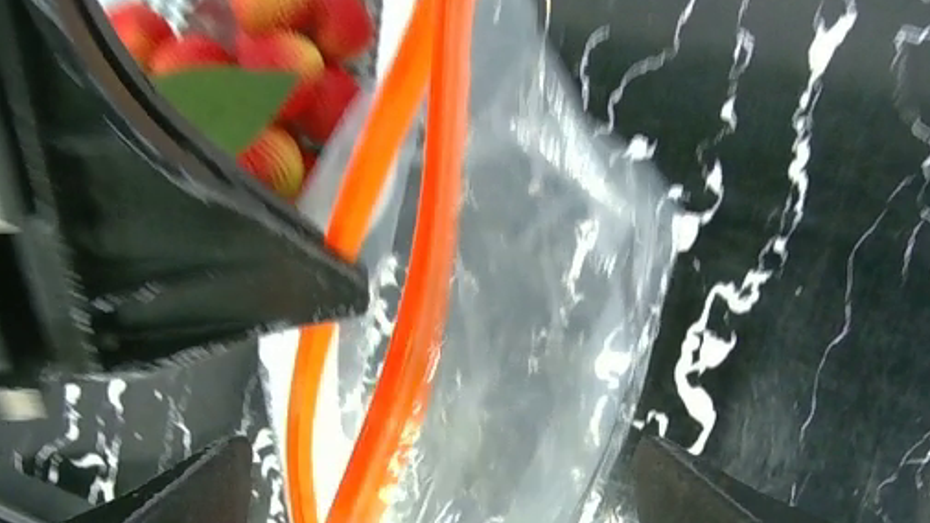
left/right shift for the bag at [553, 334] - right by 6cm
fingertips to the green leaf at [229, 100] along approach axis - 18cm
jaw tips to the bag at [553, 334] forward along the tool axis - 17cm
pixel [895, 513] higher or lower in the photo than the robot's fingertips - lower
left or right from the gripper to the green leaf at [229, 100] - left
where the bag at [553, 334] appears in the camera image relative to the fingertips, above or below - above
